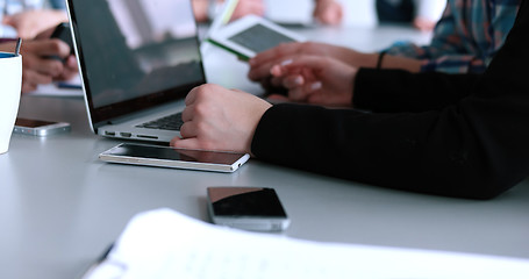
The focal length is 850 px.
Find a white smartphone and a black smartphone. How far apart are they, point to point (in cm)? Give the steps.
White smartphone: at (174, 157), depth: about 85.1 cm
Black smartphone: at (247, 208), depth: about 72.5 cm
Offset across the image: about 8.5 cm
Depth offset = 85.1 - 72.5 = 12.6 cm
Straight-line distance = sqrt(offset across the image^2 + depth offset^2) = sqrt(8.5^2 + 12.6^2) = 15.2 cm
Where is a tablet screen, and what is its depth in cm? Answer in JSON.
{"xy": [259, 38], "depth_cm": 133.0}
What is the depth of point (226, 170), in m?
0.833
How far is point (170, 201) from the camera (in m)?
0.772
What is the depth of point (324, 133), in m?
0.830
